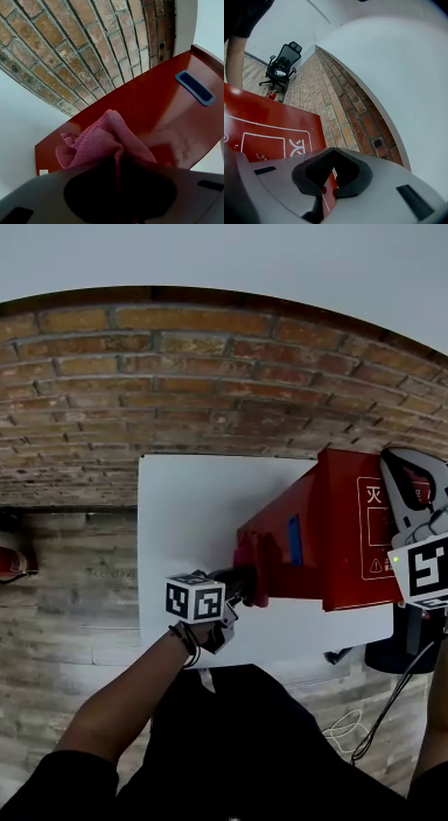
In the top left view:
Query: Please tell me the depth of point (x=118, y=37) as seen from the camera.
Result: 27.5cm
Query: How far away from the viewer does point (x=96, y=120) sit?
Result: 15.9cm
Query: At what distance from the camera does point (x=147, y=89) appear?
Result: 14.7cm
